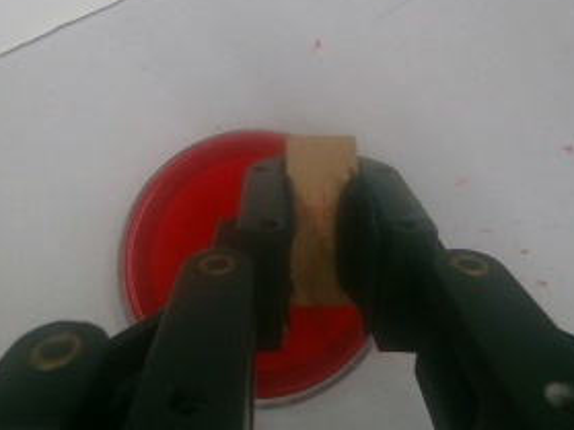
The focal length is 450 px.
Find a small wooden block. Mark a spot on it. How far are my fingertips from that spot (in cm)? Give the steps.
Where the fingertips would meet: at (316, 208), depth ~ 11.2 cm
Small wooden block: at (319, 157), depth ~ 9.8 cm
Ahead = object depth - fingertip depth = 9.8 - 11.2 = -1.4 cm
Right of the fingertips ~ 0.0 cm
Down from the fingertips ~ -1.2 cm
Total distance = sqrt(ahead**2 + right**2 + down**2) = sqrt((-1.4)**2 + 0.0**2 + (-1.2)**2) = 1.8 cm
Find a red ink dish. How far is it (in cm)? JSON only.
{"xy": [190, 198], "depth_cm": 13.3}
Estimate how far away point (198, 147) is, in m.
0.136
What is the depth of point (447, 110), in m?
0.167
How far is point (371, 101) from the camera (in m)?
0.164
